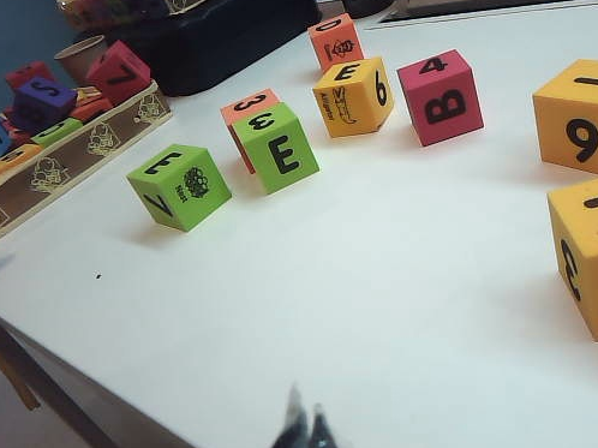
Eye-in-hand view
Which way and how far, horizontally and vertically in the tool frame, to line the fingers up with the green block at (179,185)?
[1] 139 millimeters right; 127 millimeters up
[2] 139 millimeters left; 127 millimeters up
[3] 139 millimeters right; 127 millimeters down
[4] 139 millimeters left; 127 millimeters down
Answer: 4
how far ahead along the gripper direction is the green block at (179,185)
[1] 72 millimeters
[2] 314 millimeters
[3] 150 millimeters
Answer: 2
